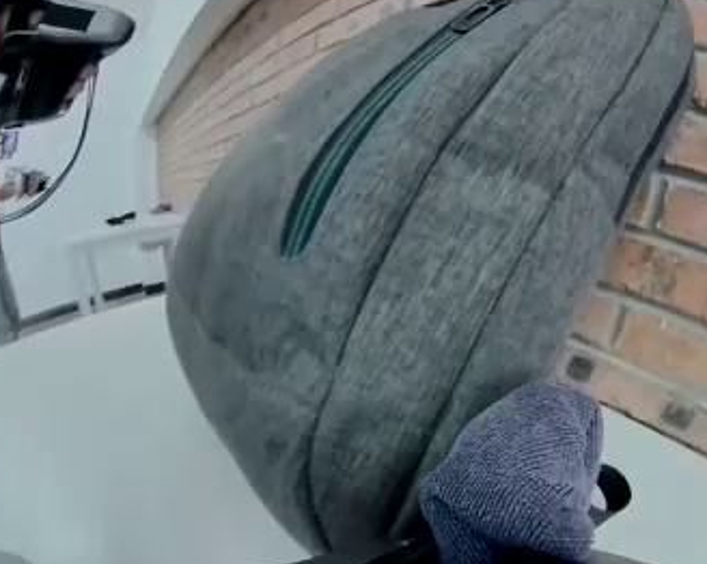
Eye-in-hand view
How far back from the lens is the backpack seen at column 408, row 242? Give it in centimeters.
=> 10.5
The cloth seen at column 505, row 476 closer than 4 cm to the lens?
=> no
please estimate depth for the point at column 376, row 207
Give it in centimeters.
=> 10.8
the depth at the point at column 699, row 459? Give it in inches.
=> 6.1
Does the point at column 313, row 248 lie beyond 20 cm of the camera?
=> no
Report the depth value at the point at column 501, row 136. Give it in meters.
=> 0.103
